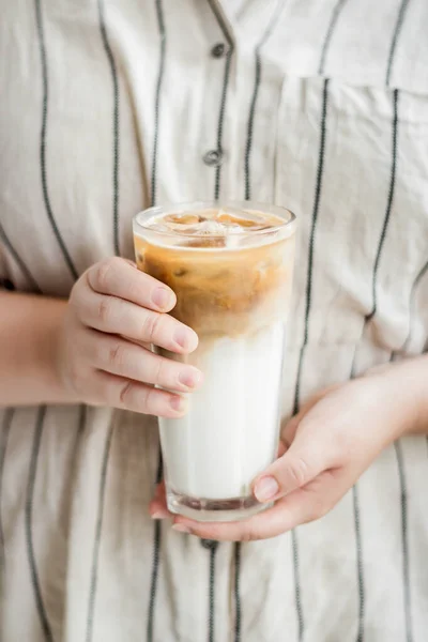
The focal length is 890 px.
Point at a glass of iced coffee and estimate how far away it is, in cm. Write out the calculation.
Location: (230, 347)
Endpoints: (222, 203), (224, 520)
Apparent size = sqrt((224 - 222)^2 + (520 - 203)^2) = 317 px
Real size: about 15.5 cm
Depth = focal length * real size / apparent size = 890 * 15.5 / 317 = 43.5 cm
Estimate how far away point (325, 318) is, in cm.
49.5
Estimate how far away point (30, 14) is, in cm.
46.7
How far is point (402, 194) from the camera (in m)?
0.466
